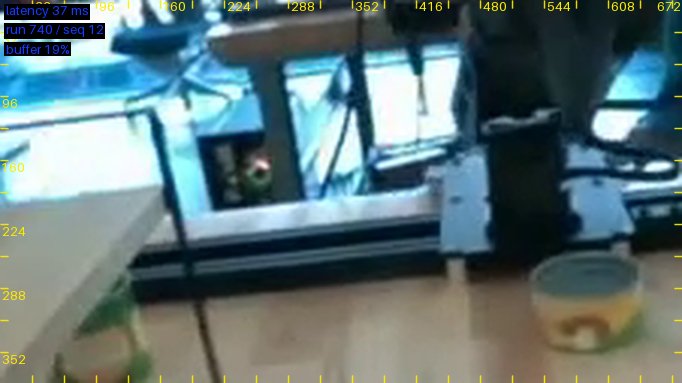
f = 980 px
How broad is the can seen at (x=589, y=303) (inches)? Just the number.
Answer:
2.4
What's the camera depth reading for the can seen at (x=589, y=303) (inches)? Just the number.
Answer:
21.0
